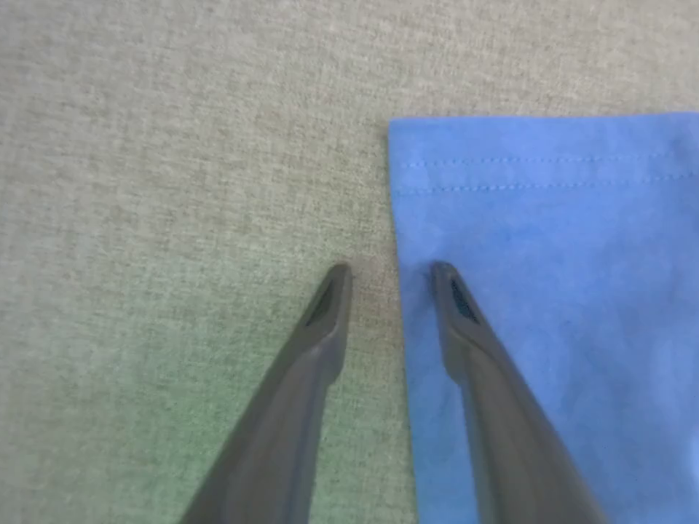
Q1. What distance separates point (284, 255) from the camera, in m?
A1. That's 0.104 m.

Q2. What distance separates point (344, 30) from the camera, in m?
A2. That's 0.103 m.

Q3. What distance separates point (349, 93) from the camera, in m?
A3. That's 0.103 m.

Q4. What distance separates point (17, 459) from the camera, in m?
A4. That's 0.105 m.

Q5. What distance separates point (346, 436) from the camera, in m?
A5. That's 0.099 m.

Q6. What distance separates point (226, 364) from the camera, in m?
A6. That's 0.105 m.

